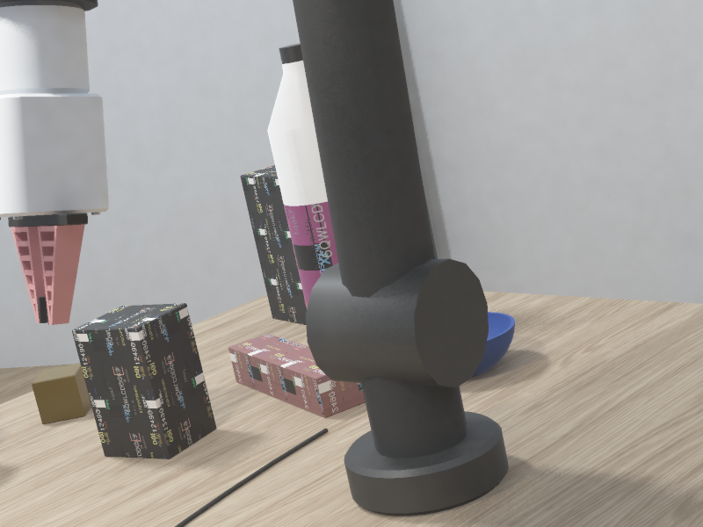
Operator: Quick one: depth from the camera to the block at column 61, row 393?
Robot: about 52.9 inches
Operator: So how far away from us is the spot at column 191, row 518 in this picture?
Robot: about 40.4 inches
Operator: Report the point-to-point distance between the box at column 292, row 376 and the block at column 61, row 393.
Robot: about 10.3 inches
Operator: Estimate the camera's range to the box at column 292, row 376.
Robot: about 48.4 inches
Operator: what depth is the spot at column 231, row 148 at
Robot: about 181.4 inches
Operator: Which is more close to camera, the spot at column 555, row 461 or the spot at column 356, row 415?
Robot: the spot at column 555, row 461
